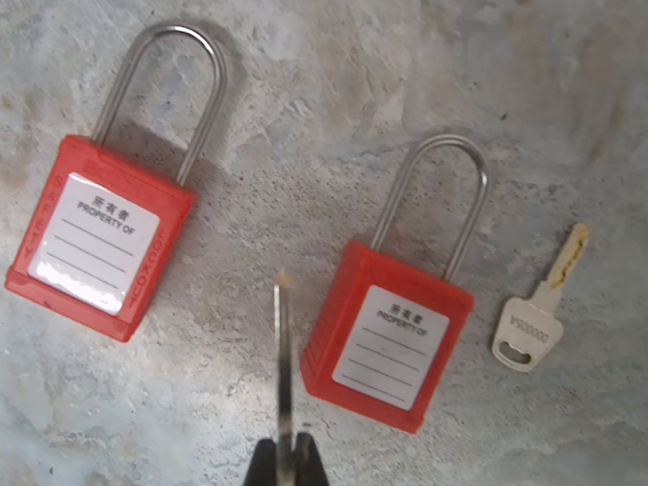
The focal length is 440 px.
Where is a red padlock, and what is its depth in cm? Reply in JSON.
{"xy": [106, 223], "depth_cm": 12.5}
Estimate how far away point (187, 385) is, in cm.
15.3
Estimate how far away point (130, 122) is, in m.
0.141
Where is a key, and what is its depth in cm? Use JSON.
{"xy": [528, 330], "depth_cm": 15.6}
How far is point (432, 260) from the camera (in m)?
0.153
